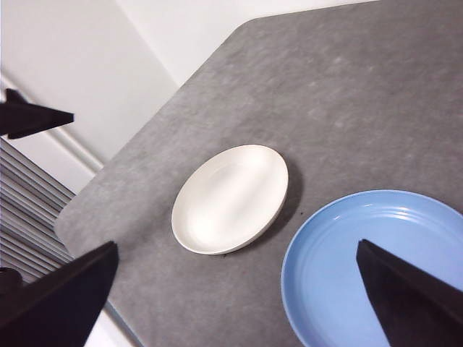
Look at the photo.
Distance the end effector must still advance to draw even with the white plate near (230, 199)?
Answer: around 356 millimeters
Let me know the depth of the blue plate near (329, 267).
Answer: around 366 millimeters
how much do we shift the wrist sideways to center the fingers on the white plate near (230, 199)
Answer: left 11 millimeters
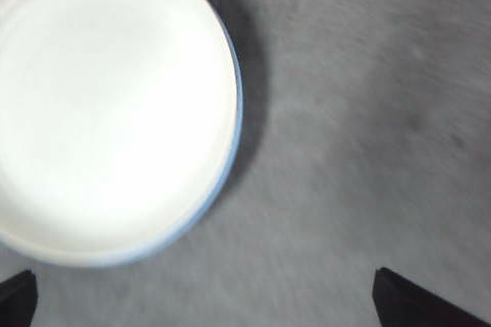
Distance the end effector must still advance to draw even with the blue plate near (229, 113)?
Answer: around 160 millimeters
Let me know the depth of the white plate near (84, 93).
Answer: around 315 millimeters
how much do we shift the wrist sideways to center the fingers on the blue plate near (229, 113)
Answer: right 14 millimeters
